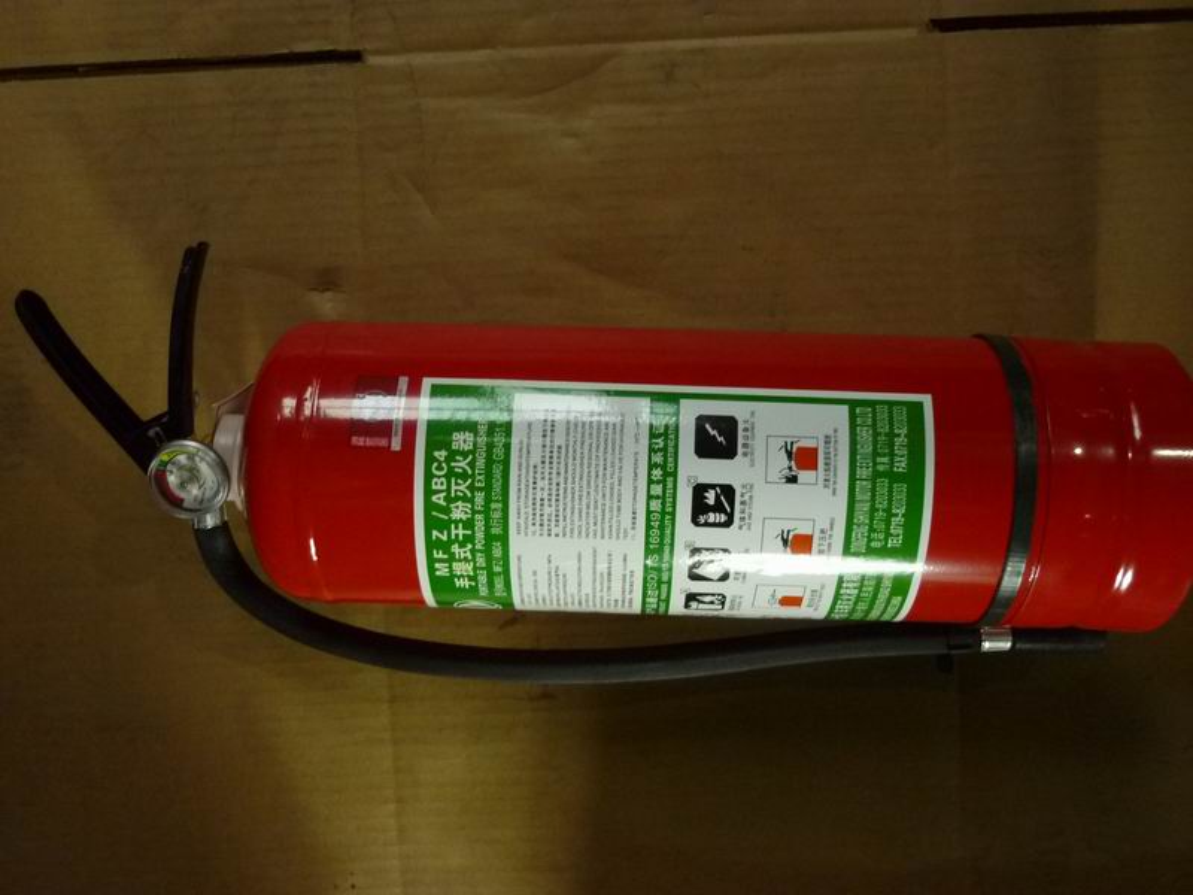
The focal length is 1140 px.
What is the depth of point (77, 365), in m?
0.526
